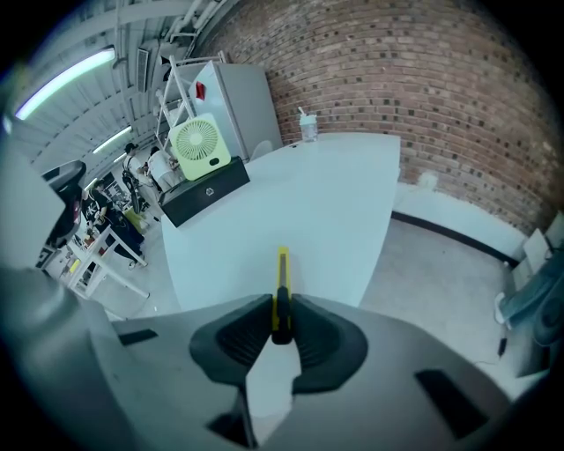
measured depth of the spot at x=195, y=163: 0.298 m
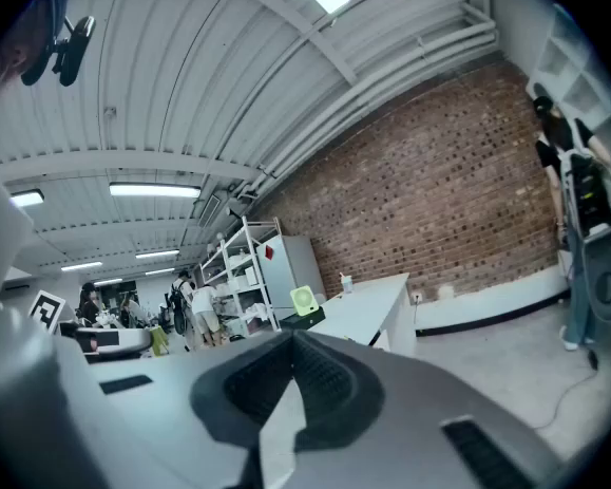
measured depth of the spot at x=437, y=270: 1.346 m
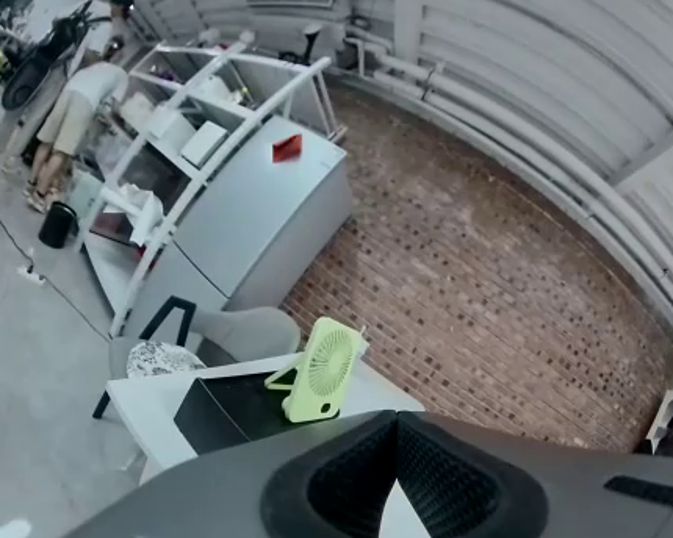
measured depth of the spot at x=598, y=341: 1.036 m
